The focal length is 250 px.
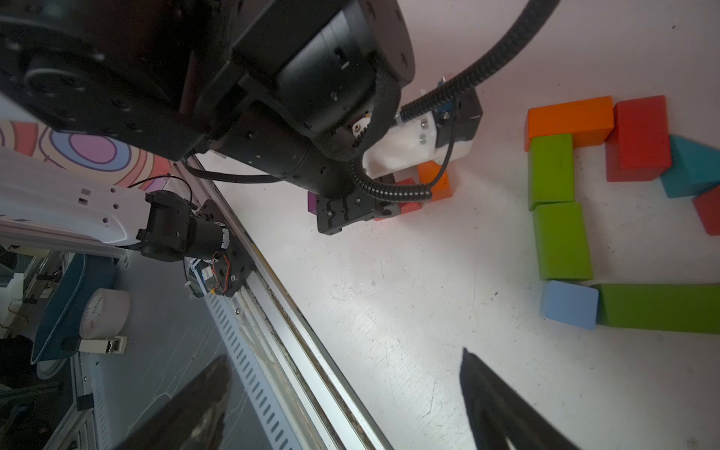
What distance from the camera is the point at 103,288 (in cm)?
55.1

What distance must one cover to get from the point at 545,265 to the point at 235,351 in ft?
1.36

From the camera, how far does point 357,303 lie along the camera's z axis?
1.056ft

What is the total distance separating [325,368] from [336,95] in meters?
0.30

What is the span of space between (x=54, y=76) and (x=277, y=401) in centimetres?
36.5

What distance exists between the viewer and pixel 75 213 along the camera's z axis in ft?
0.90

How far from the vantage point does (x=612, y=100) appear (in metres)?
0.25

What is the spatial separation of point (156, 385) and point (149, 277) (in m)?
0.21

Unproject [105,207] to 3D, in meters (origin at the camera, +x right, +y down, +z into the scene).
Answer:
(-0.286, -0.018, 0.296)

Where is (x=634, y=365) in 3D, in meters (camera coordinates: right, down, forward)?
(0.227, 0.104, 0.200)

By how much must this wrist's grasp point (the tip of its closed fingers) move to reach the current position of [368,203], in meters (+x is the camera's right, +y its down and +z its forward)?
(0.015, -0.067, 0.114)

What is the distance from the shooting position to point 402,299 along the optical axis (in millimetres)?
297

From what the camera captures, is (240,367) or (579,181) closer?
(579,181)

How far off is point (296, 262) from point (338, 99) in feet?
0.96

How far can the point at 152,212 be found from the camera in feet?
1.14

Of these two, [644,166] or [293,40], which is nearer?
[293,40]

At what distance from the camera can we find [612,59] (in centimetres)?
25.7

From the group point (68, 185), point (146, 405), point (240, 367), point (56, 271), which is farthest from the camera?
point (56, 271)

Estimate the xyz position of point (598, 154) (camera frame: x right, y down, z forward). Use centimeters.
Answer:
(24.1, -6.3, 24.2)

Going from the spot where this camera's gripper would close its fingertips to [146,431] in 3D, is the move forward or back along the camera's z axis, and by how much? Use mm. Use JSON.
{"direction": "back", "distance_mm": 36}

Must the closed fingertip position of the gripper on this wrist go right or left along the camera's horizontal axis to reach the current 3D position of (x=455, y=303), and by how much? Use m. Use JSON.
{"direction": "right", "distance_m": 0.114}

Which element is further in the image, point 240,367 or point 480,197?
point 240,367

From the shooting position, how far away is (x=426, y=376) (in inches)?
10.50

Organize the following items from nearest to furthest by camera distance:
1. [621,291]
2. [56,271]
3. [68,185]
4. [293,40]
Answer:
[293,40]
[621,291]
[68,185]
[56,271]

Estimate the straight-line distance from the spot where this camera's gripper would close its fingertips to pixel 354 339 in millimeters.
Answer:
233

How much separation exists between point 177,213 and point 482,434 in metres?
0.43

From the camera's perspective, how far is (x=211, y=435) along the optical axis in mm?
79
